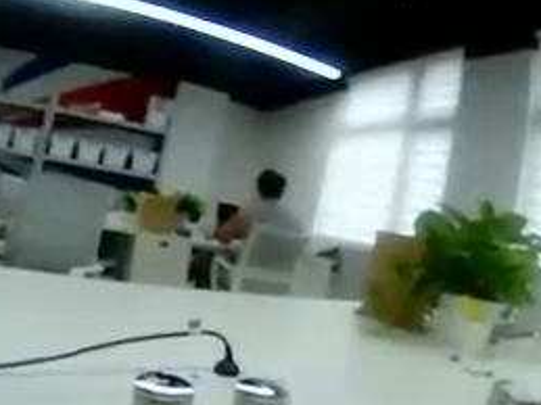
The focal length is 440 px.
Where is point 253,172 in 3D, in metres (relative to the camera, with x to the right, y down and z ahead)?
(-0.219, -0.393, 5.653)

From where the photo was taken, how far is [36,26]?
4.433 meters

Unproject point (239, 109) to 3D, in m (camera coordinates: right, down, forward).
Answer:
(-0.420, -1.210, 5.601)

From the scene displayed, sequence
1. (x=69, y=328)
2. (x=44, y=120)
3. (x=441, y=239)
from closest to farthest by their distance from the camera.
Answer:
(x=69, y=328)
(x=441, y=239)
(x=44, y=120)

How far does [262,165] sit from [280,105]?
84.6 centimetres

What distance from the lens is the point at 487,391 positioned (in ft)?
2.072

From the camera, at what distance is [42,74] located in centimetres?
459.8

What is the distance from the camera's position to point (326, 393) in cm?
55.9

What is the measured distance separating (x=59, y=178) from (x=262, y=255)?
56.46 inches

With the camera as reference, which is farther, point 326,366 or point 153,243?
point 153,243

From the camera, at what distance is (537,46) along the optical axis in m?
2.538

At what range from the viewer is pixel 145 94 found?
5.149m

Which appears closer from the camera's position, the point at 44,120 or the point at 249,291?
the point at 249,291

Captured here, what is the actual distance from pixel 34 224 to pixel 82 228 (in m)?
0.229

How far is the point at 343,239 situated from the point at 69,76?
372.1cm

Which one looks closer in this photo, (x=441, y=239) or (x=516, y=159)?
(x=441, y=239)

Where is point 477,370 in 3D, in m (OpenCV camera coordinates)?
(0.409, 0.331, 0.753)

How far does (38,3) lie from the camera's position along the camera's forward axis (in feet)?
13.036

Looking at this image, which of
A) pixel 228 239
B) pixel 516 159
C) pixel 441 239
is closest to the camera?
pixel 441 239

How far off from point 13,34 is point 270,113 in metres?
3.578

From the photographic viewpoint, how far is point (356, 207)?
4010 millimetres

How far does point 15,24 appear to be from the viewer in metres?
4.289

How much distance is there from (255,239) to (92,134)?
2.989 metres
